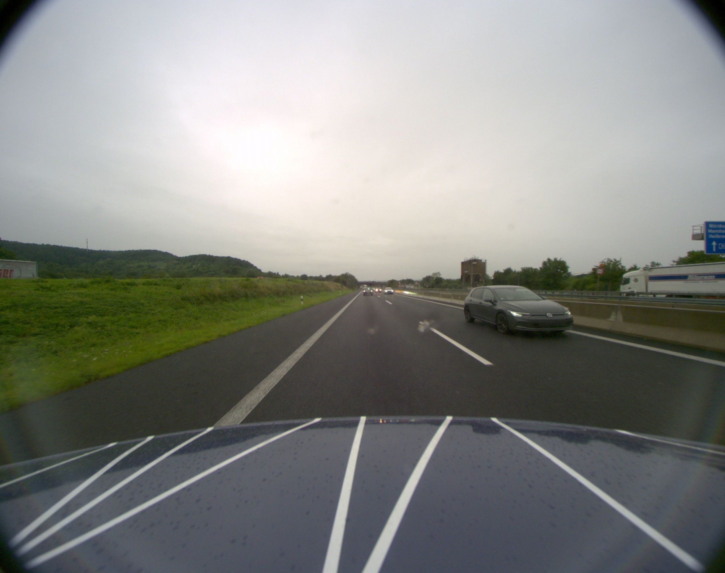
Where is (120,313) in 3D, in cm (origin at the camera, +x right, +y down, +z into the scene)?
(-979, 97, 1026)

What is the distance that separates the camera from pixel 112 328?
905 cm

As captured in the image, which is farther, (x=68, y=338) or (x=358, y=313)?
(x=358, y=313)

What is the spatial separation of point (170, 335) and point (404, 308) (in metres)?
13.9

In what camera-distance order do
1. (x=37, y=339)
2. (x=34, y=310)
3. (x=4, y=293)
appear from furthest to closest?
1. (x=4, y=293)
2. (x=34, y=310)
3. (x=37, y=339)

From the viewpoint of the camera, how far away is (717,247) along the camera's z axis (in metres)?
27.0

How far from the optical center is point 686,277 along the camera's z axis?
81.8 feet

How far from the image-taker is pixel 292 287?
115ft

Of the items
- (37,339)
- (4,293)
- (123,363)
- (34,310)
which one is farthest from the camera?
(4,293)

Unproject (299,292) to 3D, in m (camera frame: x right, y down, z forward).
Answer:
(-9.37, 0.46, 36.78)

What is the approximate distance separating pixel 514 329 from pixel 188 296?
16.2 meters

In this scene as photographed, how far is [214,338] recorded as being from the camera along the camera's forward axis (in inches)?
347

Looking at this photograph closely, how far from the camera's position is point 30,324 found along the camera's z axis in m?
7.55

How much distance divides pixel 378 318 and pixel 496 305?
6.13 meters

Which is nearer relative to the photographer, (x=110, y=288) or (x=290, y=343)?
(x=290, y=343)

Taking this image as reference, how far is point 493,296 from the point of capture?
10393 millimetres

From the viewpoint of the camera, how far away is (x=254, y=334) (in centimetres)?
979

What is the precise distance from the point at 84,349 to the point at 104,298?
5076 mm

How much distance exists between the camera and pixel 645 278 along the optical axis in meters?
28.6

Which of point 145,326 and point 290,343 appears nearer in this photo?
point 290,343

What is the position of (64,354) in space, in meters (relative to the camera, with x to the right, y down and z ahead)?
(-8.00, 1.72, 6.79)

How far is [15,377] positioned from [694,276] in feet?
142

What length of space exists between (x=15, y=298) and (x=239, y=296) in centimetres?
1079
